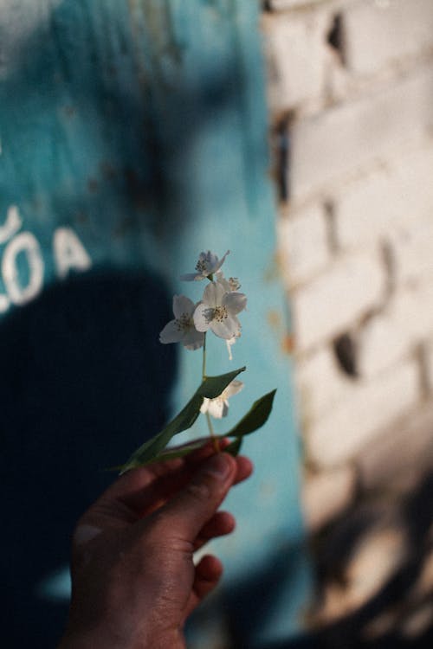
| farther of the surface at <403, 147> and the green leaf seen at <179, 420> | The surface at <403, 147> |
| the green stem seen at <207, 414> depth value | 90 cm |
| Euclidean distance the green stem seen at <207, 414> to the flower sprig seen at <210, 387> | 10 cm |
| d(the green leaf seen at <179, 420>, the surface at <303, 152>) | 39 cm |
| depth to the flower sprig seen at <210, 387> | 81 cm |
| Euclidean distance the surface at <146, 99> to the surface at <110, 126> | 4 cm |
| the surface at <146, 99> depth value | 96 cm |
| the surface at <303, 152> distance to camera | 109 cm |
